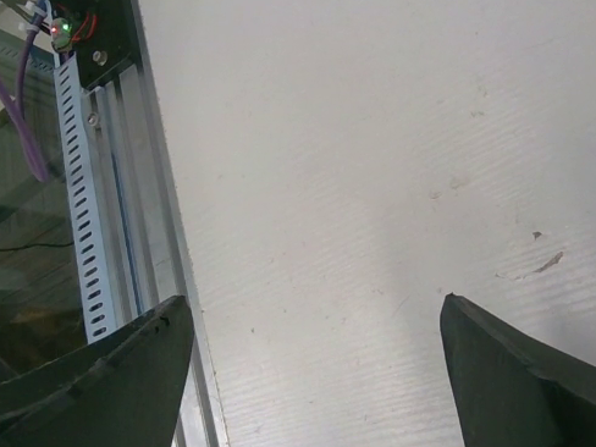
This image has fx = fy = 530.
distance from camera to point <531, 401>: 86 mm
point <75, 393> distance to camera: 82 mm
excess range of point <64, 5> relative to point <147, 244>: 65 mm
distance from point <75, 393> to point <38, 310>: 522 mm
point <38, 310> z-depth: 547 mm
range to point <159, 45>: 458 mm
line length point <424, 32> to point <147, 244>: 262 mm
